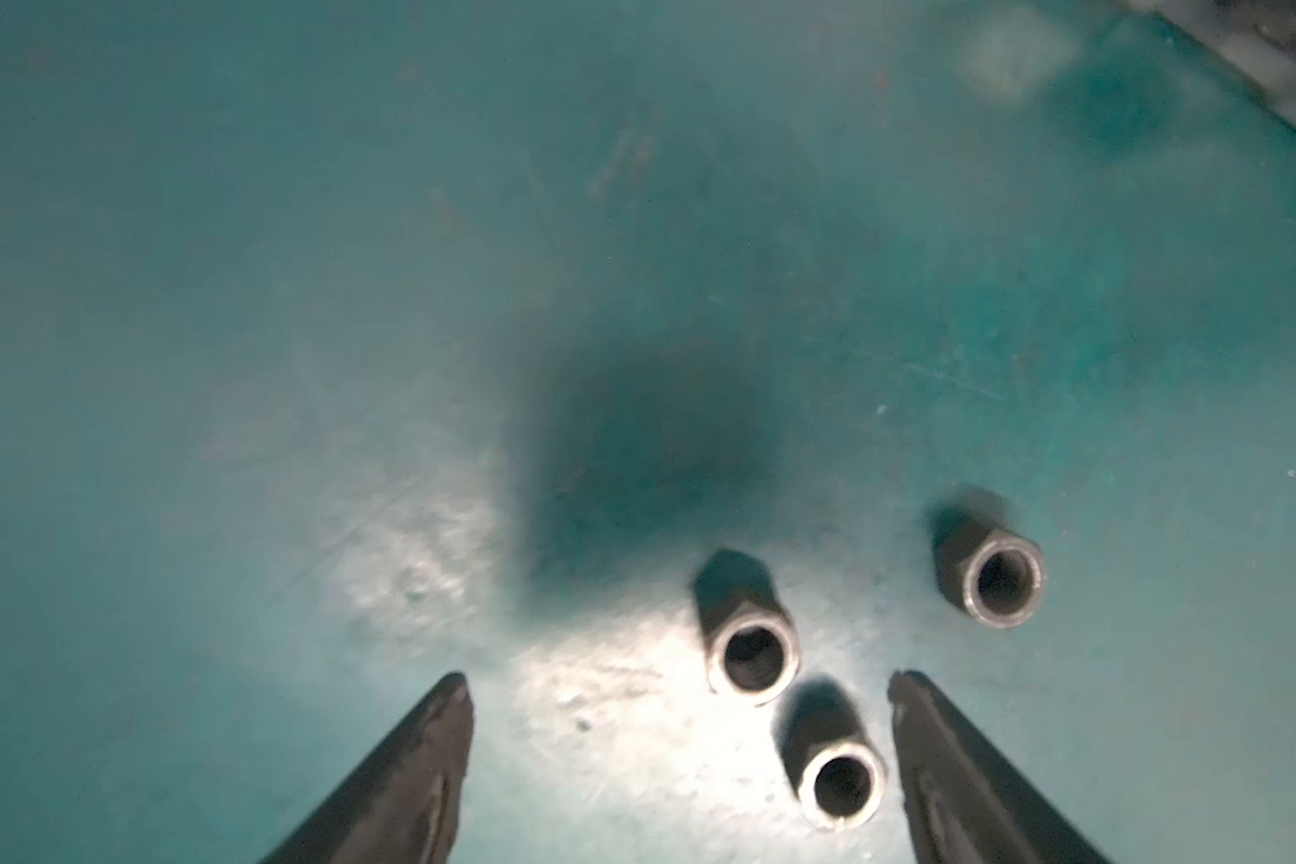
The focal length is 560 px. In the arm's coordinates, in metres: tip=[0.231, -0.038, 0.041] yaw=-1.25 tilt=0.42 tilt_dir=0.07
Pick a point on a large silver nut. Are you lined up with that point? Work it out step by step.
Large silver nut: at (987, 563)
Going straight down, the gripper lands at: (657, 620)
Offset right in the image ≈ 0.079 m
Offset up in the image ≈ 0.012 m
Image right, in the arm's axes = (cos(yaw), sin(yaw)) = (cos(-1.25), sin(-1.25)) = (0.315, -0.949)
Image up, in the arm's axes = (-sin(yaw), cos(yaw)) = (0.949, 0.315)
Move = offset right × image right + offset up × image up = 0.079 × (0.315, -0.949) + 0.012 × (0.949, 0.315) = (0.036, -0.071) m
Target = tip + move = (0.231, -0.038) + (0.036, -0.071) = (0.267, -0.109) m
Distance to move = √(0.036² + (-0.071)²) = 0.080 m
Lined up (within 0.02 m)? 0.080 ≥ 0.02, so no
